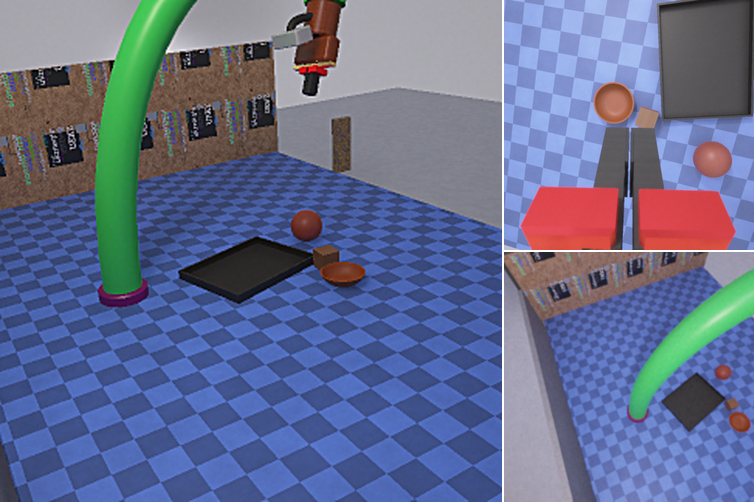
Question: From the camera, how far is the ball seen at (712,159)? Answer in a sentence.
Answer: The camera is 33.6cm from the ball seen at (712,159).

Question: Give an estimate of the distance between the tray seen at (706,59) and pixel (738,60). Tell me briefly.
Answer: Straight line: 5.6cm.

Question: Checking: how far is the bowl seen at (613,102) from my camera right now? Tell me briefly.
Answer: Depth: 40.8cm.

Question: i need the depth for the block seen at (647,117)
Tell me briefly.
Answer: Around 37.0cm.

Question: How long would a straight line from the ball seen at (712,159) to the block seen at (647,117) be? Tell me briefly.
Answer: About 13.4cm apart.

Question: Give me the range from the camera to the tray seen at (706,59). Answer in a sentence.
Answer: I'd estimate 37.1cm.

